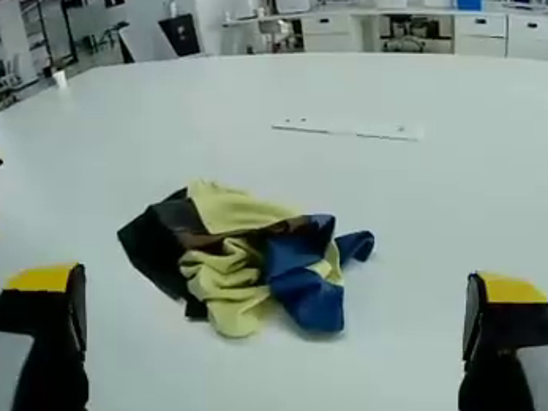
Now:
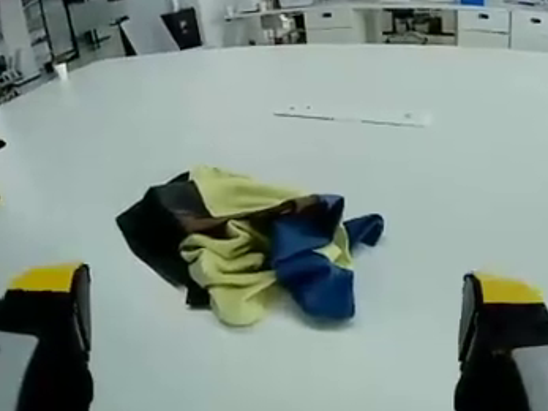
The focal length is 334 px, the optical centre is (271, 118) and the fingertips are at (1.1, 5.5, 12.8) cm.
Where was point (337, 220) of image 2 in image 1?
[329, 238]
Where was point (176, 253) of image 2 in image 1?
[175, 269]
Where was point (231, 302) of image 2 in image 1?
[228, 315]
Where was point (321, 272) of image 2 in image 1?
[312, 289]
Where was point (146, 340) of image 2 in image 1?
[147, 350]
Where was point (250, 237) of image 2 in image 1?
[246, 254]
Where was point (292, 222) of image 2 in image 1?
[285, 240]
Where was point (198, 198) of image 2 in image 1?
[195, 215]
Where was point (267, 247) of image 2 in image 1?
[262, 263]
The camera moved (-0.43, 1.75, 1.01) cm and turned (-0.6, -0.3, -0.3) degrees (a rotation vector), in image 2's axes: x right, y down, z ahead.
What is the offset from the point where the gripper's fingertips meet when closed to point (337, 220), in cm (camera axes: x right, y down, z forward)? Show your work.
In image 1: (329, 238)
Lens distortion: too large to triangulate
Depth ≈ 29.5 cm
Right of the camera ≈ 6.2 cm
Down from the camera ≈ 9.4 cm
From the fingertips = (right, down, depth) - fingertips = (6.2, 9.4, 29.5) - (1.1, 5.5, 12.8) = (5.1, 3.9, 16.7) cm
Would the fingertips close on that exact spot? no
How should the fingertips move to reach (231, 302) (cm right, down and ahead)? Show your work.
In image 1: (228, 315)
Lens distortion: too large to triangulate
Depth ≈ 25.4 cm
Right of the camera ≈ -3.4 cm
Down from the camera ≈ 15.8 cm
From the fingertips = (right, down, depth) - fingertips = (-3.4, 15.8, 25.4) - (1.1, 5.5, 12.8) = (-4.5, 10.3, 12.6) cm
Would the fingertips close on that exact spot? no
